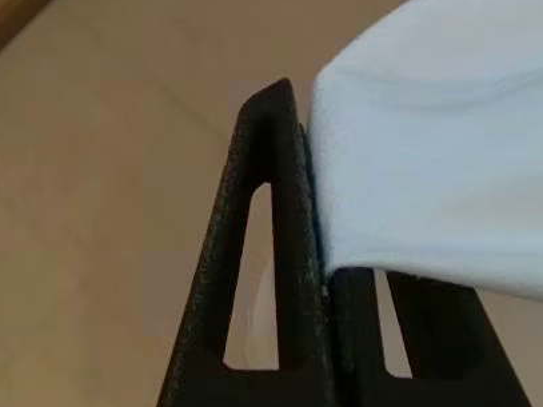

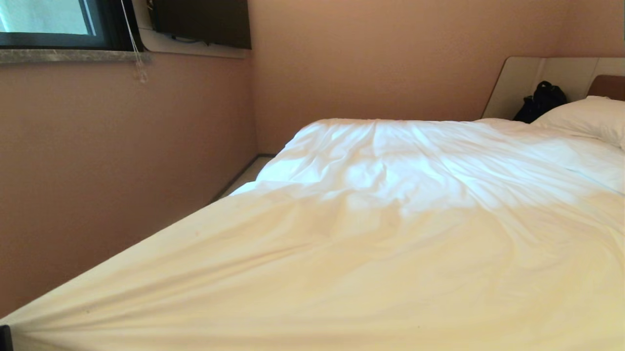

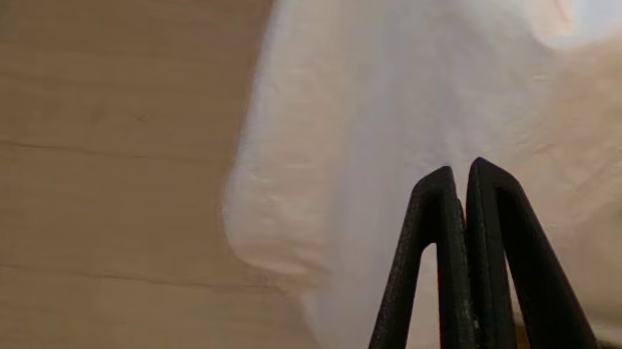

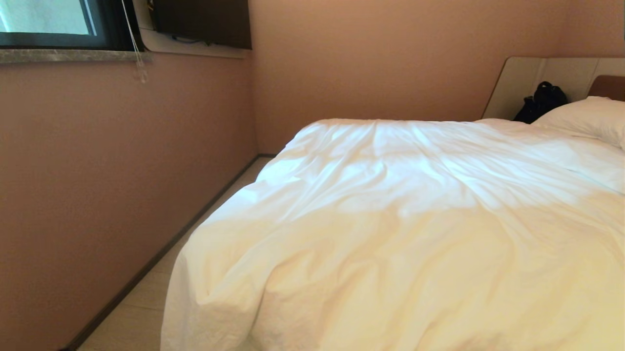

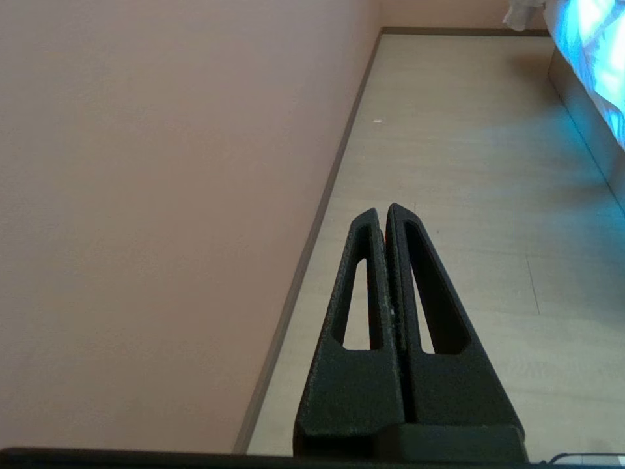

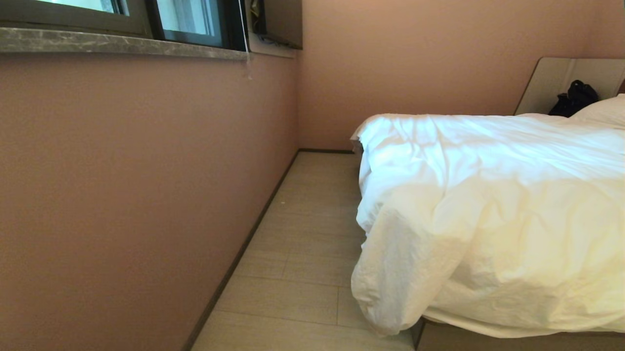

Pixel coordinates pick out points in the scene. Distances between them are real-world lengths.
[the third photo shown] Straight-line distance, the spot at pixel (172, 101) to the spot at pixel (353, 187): 72.4 centimetres.
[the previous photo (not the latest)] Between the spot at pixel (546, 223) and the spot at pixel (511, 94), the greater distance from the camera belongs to the spot at pixel (511, 94).
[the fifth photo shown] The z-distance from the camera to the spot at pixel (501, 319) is 92.3 centimetres.
